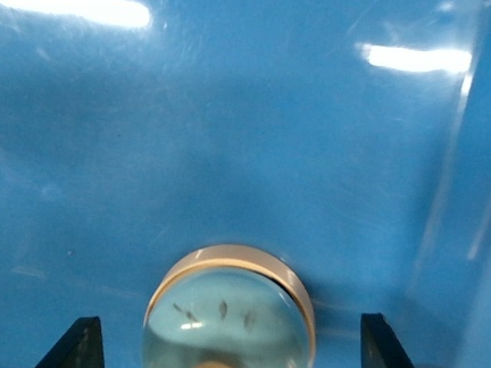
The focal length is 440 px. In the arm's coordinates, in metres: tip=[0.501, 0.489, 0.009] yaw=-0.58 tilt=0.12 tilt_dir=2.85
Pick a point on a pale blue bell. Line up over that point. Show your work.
Pale blue bell: pixel (227, 337)
Where the gripper would land: (231, 323)
Offset right in the image ≈ 0.003 m
Offset up in the image ≈ 0.008 m (measured parallel to the ground, though from here the point appears below the landing spot)
Image right, in the arm's axes = (cos(yaw), sin(yaw)) = (cos(-0.58), sin(-0.58)) = (0.836, -0.548)
Image up, in the arm's axes = (-sin(yaw), cos(yaw)) = (0.548, 0.836)
Move = offset right × image right + offset up × image up = 0.003 × (0.836, -0.548) + 0.008 × (0.548, 0.836) = (0.007, 0.005) m
Target = tip + move = (0.501, 0.489) + (0.007, 0.005) = (0.508, 0.494) m
Distance to move = √(0.007² + 0.005²) = 0.009 m
Lined up before the move (within 0.02 m)? 0.009 < 0.02, so yes
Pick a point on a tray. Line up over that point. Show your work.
Tray: pixel (235, 116)
Where the gripper would land: (231, 323)
Offset right in the image ≈ 0.001 m
Offset up in the image ≈ 0.076 m
Image right, in the arm's axes = (cos(yaw), sin(yaw)) = (cos(-0.58), sin(-0.58)) = (0.836, -0.548)
Image up, in the arm's axes = (-sin(yaw), cos(yaw)) = (0.548, 0.836)
Move = offset right × image right + offset up × image up = 0.001 × (0.836, -0.548) + 0.076 × (0.548, 0.836) = (0.042, 0.063) m
Target = tip + move = (0.501, 0.489) + (0.042, 0.063) = (0.543, 0.552) m
Distance to move = √(0.042² + 0.063²) = 0.076 m
Lined up before the move (within 0.02 m)? 0.076 ≥ 0.02, so no
